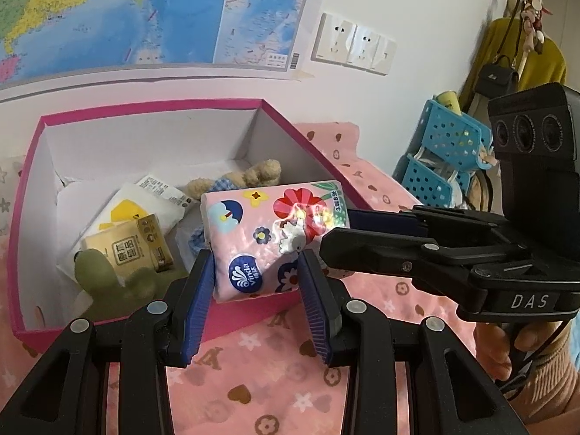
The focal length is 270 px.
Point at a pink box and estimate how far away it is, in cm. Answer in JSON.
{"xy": [81, 155], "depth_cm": 27.6}
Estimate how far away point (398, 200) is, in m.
0.44
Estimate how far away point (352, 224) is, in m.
0.14
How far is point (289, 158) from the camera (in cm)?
33.0
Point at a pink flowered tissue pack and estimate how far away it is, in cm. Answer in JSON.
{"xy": [257, 230], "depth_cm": 12.1}
